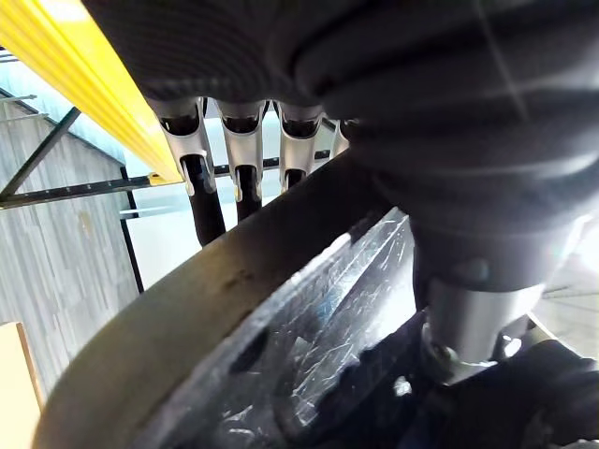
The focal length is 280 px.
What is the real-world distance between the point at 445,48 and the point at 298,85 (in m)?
0.035

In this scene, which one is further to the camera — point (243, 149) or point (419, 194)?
point (243, 149)

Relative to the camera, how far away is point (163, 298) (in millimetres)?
69

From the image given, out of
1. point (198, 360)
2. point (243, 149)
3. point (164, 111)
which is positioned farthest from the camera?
point (243, 149)

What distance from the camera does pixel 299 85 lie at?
0.215 feet

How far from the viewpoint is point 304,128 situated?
0.418ft

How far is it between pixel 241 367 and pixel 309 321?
0.074ft

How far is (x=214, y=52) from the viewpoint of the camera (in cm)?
6.5

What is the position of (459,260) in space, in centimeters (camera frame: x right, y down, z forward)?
(3.6, 0.6, 6.5)

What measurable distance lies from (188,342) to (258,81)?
0.065 meters

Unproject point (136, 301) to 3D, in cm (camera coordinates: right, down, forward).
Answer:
(-4.2, 1.7, 7.1)

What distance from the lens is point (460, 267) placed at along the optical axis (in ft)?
0.216

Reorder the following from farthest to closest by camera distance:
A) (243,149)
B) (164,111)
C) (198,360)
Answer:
(243,149)
(164,111)
(198,360)

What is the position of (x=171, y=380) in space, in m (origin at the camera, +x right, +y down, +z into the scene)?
(-0.027, 0.029, 0.057)

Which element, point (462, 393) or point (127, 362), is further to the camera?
point (462, 393)

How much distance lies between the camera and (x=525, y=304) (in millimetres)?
69

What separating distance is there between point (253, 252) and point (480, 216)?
5.3cm

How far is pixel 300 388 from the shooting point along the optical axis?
0.089 m

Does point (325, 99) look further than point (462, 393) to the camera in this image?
No

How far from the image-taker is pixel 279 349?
74 mm

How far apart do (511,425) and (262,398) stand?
9.8cm

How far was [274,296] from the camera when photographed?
6.5 centimetres
